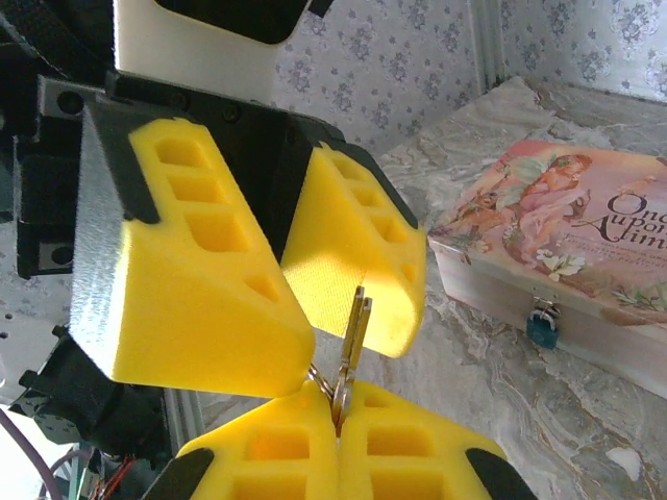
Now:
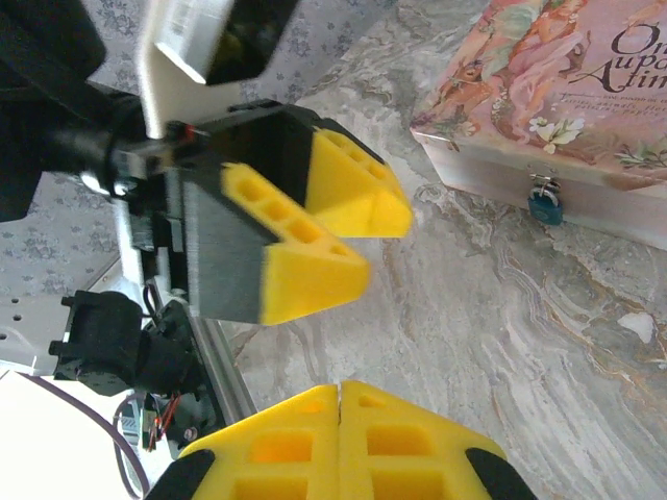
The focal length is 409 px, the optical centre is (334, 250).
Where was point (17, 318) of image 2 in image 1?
[3, 335]
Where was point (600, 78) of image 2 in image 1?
[599, 228]
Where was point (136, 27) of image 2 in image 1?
hidden
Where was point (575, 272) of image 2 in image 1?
[566, 397]
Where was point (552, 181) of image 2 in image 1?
[553, 306]
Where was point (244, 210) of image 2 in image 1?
moved
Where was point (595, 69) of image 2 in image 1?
[594, 220]
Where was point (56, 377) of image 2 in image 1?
[12, 408]
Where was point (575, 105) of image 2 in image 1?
[577, 245]
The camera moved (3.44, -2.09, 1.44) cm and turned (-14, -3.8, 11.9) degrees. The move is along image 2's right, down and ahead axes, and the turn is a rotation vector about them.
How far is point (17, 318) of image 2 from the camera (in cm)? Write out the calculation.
Match in image 1: (3, 335)
Lens distortion: small
With the camera's turn undone = (3, 335) rotated by (14, 3.8, -11.9) degrees = (69, 291)
Shift in x = 69 - 17 = 52 px
Pixels from centre = 69 - 334 = -265 px
Depth = (focal length * move right - pixels from centre * move ahead) / shift = (409 * 3.44 - (-265) * 1.44) / 52 = (1406.96 - (-381.6)) / 52 = 1788.56 / 52 = 34.4 cm
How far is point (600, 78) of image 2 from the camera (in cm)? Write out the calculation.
Match in image 1: (599, 228)
Lens distortion: small
With the camera's turn undone = (599, 228) rotated by (14, 3.8, -11.9) degrees = (635, 56)
Shift in x = 635 - 600 = 35 px
Pixels from centre = 635 - 334 = 301 px
Depth = (focal length * move right - pixels from centre * move ahead) / shift = (409 * 3.44 - 301 * 1.44) / 35 = (1406.96 - 433.44) / 35 = 973.52 / 35 = 27.8 cm
